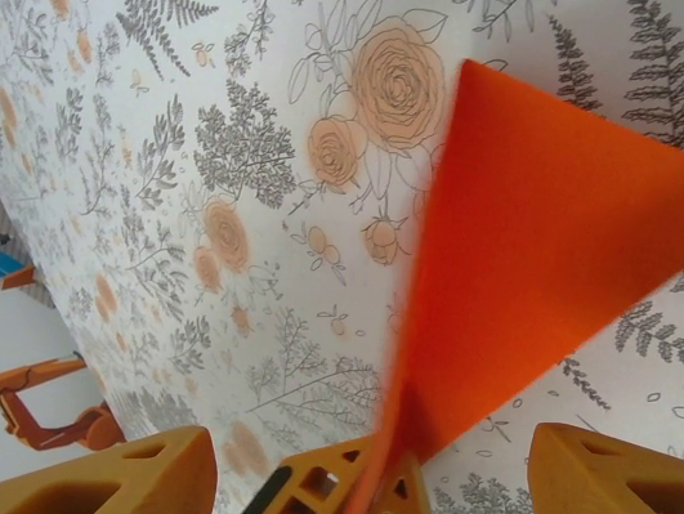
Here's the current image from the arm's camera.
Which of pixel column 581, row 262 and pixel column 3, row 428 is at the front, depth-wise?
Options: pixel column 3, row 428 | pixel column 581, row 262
pixel column 581, row 262

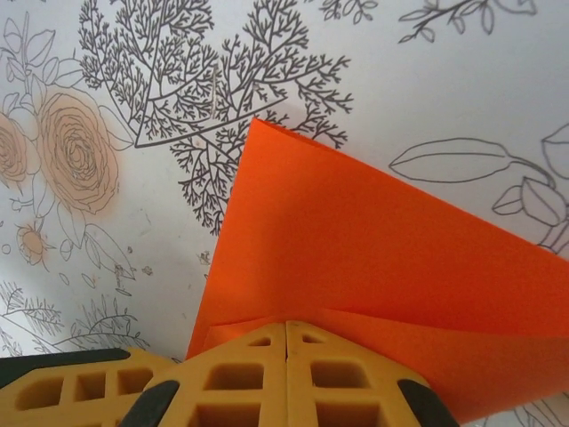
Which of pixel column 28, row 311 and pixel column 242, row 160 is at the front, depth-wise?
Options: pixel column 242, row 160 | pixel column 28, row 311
pixel column 242, row 160

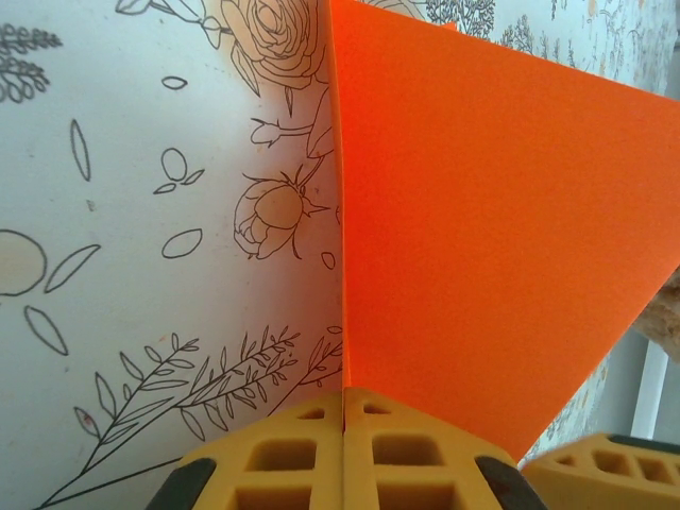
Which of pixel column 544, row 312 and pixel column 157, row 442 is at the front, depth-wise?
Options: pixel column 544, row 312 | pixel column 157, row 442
pixel column 157, row 442

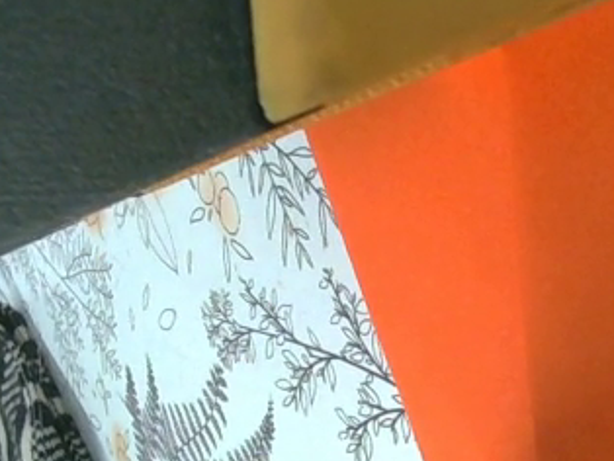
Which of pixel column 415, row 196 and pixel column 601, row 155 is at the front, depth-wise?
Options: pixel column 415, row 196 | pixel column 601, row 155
pixel column 601, row 155

